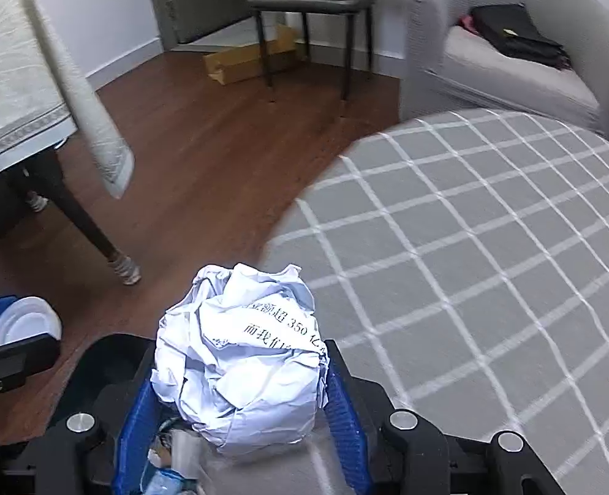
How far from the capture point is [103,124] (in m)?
0.495

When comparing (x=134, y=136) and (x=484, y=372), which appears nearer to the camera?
(x=484, y=372)

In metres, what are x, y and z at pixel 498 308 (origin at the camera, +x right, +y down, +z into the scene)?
(0.096, 0.029, 0.165)

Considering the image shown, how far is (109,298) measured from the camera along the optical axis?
78.5 cm

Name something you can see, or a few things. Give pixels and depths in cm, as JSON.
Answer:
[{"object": "trash bin", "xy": [162, 494], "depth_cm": 49.0}, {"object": "round table", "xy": [518, 280], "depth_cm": 17.5}, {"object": "cup", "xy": [24, 323], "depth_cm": 14.9}]

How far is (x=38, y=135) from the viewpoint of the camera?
413 mm

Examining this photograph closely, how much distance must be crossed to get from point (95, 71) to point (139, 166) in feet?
3.397

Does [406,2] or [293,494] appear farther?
[406,2]

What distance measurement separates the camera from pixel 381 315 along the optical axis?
16.4 centimetres

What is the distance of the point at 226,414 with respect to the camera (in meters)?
0.090

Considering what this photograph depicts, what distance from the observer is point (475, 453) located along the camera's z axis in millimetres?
71

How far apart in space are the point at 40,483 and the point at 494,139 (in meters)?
0.321

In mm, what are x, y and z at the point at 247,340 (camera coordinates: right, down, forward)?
(-15, 24, 95)

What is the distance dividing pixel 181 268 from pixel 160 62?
1.614 metres

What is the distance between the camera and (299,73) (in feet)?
5.169

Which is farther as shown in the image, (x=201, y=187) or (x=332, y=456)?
(x=201, y=187)

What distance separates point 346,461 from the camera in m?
0.079

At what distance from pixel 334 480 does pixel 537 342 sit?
11.2cm
